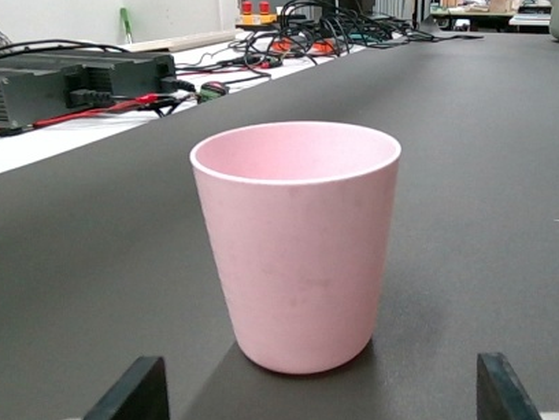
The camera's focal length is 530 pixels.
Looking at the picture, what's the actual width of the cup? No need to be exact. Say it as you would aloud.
Six centimetres.

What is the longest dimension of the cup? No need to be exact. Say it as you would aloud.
Ten centimetres.

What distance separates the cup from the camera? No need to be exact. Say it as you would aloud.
Seventeen centimetres.

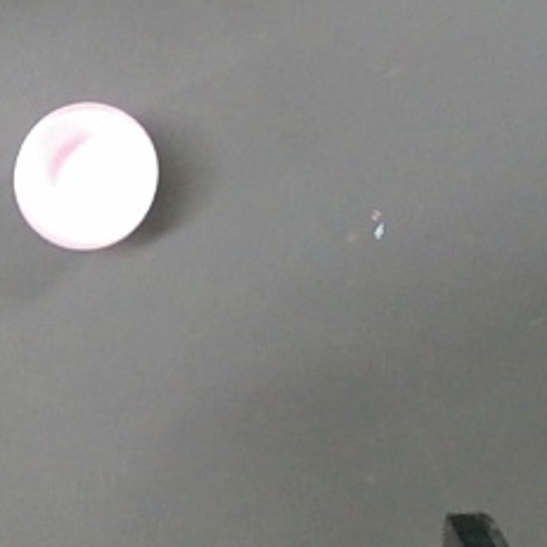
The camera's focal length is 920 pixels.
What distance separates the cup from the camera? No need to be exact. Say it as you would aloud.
Fifty-four centimetres.

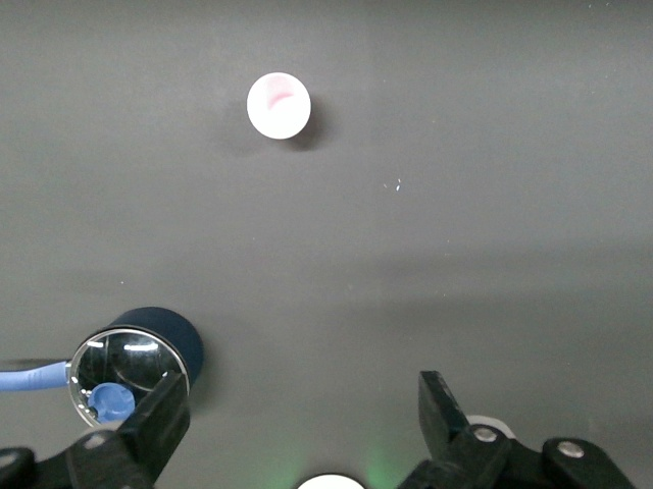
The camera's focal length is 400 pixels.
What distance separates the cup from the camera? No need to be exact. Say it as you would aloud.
Fifty-two centimetres.

